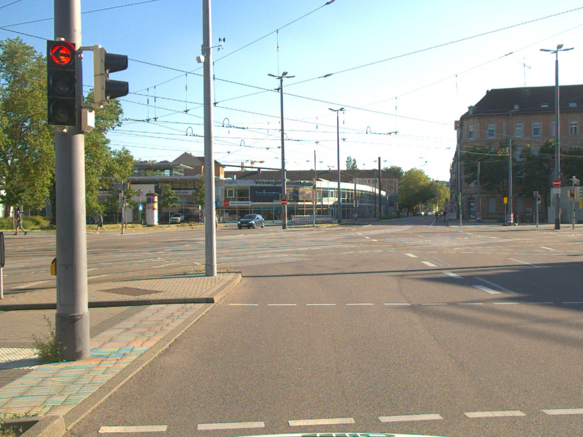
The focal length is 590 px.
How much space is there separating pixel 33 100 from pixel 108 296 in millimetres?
58333

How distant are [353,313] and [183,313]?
2.67 meters

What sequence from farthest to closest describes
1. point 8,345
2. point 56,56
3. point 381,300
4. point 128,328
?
point 381,300 > point 128,328 > point 8,345 > point 56,56

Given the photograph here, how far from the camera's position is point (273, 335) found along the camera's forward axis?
771 cm

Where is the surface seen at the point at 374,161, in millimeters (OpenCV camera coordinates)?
(6958, -4577, 48869)

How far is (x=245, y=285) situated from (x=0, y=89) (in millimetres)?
59502

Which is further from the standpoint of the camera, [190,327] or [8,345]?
[190,327]

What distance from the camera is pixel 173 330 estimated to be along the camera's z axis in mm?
7835

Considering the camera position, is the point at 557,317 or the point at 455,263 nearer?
the point at 557,317

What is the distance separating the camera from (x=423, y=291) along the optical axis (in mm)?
12351

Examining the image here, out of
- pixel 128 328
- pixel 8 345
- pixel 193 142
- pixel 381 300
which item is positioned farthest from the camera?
pixel 193 142

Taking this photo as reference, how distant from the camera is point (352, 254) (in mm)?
21696

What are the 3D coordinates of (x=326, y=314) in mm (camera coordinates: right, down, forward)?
(561, 1444, 9329)

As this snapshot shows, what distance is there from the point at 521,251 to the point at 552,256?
1.96 m

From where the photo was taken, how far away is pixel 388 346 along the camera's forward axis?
276 inches

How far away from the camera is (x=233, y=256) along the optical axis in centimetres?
2097

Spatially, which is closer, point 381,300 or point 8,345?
point 8,345

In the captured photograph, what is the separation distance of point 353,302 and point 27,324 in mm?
5334

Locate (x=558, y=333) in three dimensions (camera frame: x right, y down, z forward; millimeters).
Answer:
(3613, 1486, 7812)

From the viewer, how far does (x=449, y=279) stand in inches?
576

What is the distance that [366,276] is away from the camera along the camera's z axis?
14.9m

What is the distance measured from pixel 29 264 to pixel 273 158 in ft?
109

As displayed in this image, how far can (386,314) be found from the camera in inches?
370
